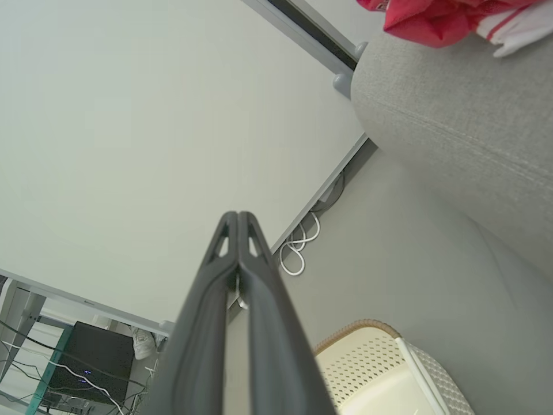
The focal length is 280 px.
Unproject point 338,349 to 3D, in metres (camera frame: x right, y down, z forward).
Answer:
(0.103, 0.240, 0.490)

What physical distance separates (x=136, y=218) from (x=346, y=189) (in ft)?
2.031

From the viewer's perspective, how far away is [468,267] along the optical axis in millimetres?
520

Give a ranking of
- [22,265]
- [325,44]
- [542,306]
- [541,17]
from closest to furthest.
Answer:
[541,17], [542,306], [325,44], [22,265]

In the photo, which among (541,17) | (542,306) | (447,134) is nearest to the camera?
(541,17)

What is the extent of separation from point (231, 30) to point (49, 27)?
0.377 metres

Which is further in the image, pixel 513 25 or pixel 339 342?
pixel 339 342

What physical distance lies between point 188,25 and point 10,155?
0.530 meters

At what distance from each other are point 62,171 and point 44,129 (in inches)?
4.26

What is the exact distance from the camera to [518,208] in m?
0.210

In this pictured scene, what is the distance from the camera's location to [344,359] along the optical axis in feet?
1.659

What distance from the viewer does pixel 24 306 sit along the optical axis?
0.945 m

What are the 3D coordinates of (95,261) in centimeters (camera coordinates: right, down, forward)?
(-54.6, 16.6, 78.6)

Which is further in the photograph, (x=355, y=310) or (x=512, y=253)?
(x=355, y=310)

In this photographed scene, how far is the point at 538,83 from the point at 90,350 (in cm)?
214.4

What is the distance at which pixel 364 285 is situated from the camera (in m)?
0.672

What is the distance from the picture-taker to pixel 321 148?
2.563 ft

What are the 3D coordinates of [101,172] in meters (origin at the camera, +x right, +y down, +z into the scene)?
(-0.449, -0.090, 0.667)

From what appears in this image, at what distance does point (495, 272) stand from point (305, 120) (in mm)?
495

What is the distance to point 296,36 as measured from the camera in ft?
2.084

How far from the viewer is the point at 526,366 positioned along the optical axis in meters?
0.404

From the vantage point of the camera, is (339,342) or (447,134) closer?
(447,134)

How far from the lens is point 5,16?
0.470 metres
